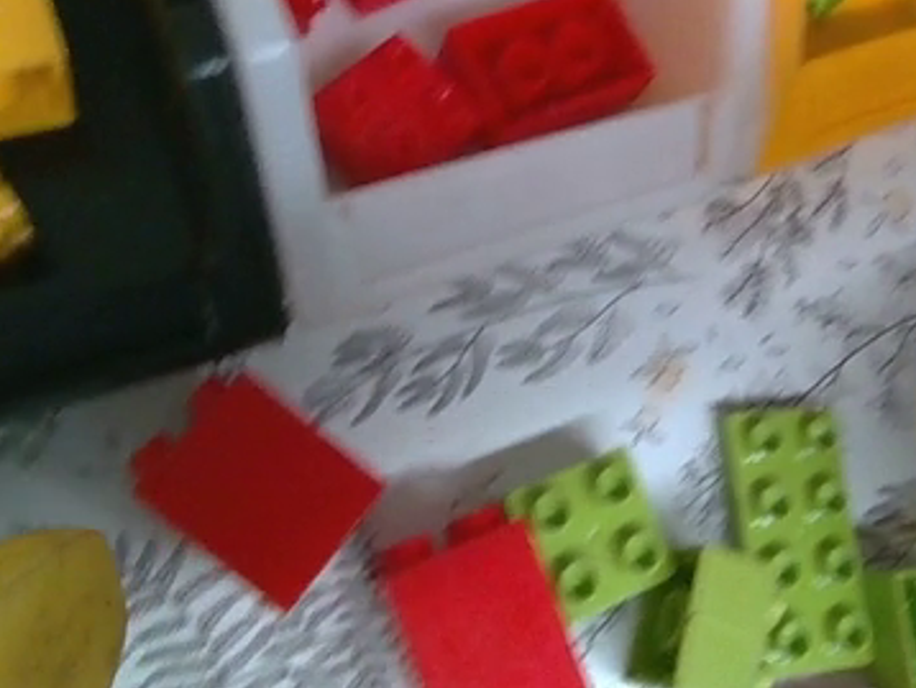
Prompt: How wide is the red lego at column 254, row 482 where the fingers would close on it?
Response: It measures about 0.038 m.

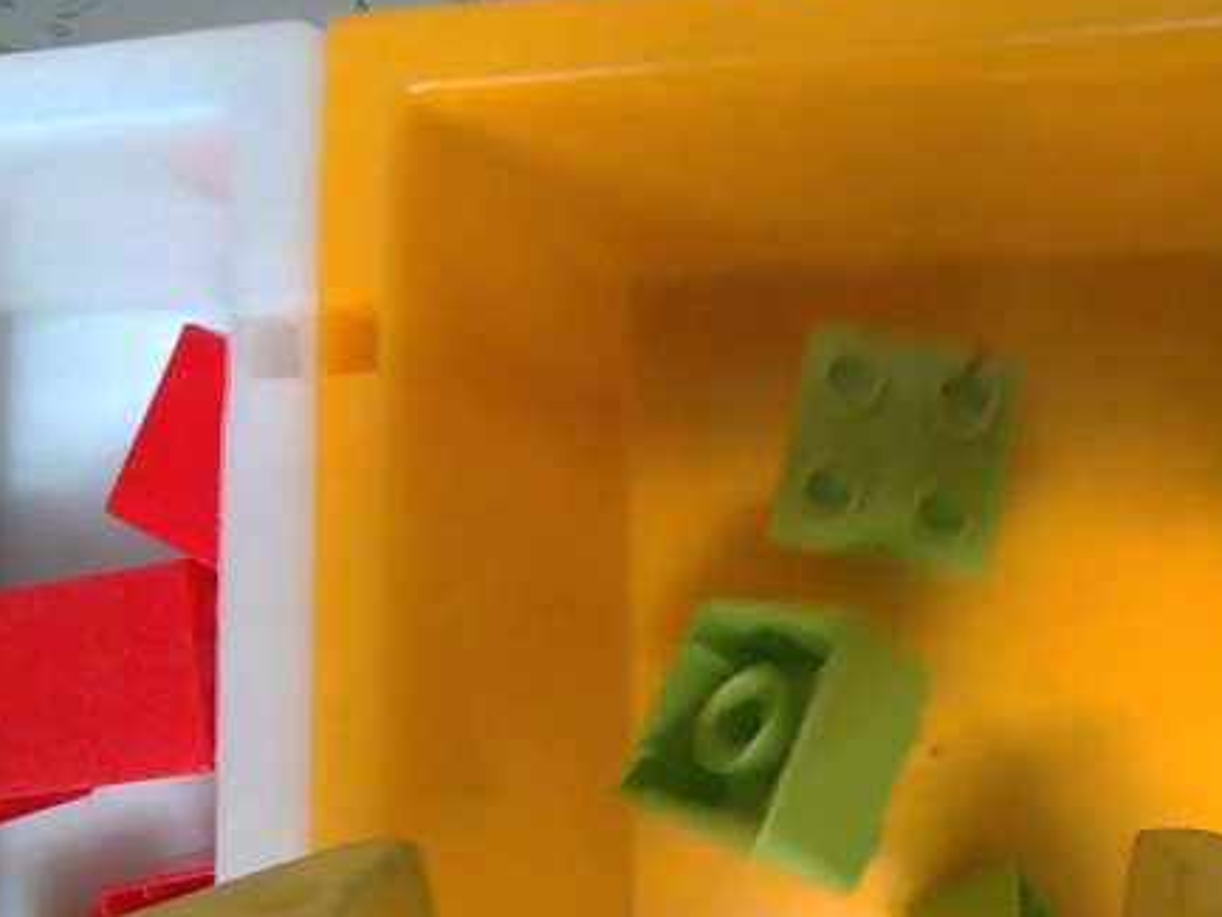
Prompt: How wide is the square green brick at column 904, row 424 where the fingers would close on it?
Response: It measures about 0.031 m.

